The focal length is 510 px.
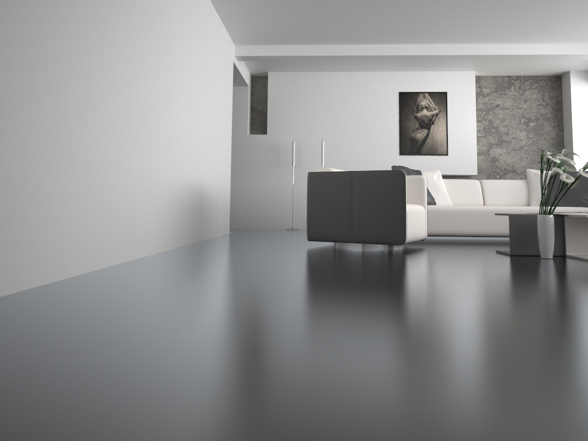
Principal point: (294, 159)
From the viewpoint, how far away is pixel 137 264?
117 inches

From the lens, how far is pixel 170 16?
394cm

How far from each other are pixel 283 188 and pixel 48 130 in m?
5.82

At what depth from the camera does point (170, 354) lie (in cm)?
118

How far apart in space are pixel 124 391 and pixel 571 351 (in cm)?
104

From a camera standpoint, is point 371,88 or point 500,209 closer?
point 500,209

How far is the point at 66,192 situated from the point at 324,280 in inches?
50.4

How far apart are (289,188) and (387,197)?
385 centimetres

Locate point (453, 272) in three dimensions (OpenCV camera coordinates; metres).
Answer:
(0.88, 0.62, 2.77)

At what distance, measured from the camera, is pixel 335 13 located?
564cm

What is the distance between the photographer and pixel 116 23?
115 inches

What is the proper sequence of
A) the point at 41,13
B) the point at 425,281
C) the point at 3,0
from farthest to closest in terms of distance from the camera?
the point at 425,281 → the point at 41,13 → the point at 3,0

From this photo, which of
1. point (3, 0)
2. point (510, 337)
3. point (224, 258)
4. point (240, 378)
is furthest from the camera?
point (224, 258)

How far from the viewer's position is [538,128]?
8.07 m

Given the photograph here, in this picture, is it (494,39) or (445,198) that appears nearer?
(445,198)

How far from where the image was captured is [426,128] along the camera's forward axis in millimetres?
7876

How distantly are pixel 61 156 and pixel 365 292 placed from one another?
1.49 m

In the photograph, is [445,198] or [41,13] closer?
[41,13]

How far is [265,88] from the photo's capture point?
8.37 meters

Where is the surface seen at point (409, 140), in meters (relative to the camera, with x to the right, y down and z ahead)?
(1.79, -0.29, 7.88)

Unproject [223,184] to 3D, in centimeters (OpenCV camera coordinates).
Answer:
(-85, 29, 607)

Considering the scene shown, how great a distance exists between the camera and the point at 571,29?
6.05 m

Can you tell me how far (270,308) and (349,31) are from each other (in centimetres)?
499
